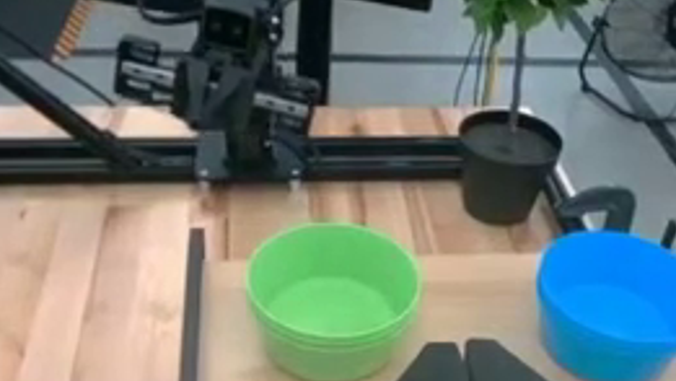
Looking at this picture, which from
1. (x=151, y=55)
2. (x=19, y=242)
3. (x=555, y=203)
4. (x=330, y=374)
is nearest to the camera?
(x=330, y=374)

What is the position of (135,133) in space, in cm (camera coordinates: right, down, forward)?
(-25.1, -7.0, 107.3)

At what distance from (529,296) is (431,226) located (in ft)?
1.012

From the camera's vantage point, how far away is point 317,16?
146.9 cm

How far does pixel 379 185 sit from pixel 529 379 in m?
0.933

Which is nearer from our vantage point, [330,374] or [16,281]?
[330,374]

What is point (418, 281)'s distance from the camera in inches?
23.13

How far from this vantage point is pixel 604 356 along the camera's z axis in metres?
0.559

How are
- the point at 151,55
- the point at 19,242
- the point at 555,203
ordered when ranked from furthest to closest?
the point at 555,203 > the point at 19,242 > the point at 151,55

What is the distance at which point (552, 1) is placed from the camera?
0.767 metres

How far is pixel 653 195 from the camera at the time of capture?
2496 millimetres

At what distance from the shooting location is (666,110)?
9.585 feet

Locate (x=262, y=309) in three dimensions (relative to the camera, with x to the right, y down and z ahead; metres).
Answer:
(-0.048, 0.079, 0.552)

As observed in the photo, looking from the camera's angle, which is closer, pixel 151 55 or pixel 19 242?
pixel 151 55

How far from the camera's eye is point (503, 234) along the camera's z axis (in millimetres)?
956

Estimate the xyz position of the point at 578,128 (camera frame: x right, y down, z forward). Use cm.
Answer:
(81.2, -20.6, 279.6)

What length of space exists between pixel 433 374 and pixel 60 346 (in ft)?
2.460

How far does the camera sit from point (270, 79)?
80.0 centimetres

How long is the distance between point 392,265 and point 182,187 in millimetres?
440

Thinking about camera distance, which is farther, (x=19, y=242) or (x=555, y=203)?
(x=555, y=203)

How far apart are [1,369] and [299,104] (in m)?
0.358

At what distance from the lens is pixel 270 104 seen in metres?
0.804

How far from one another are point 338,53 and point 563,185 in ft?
7.399
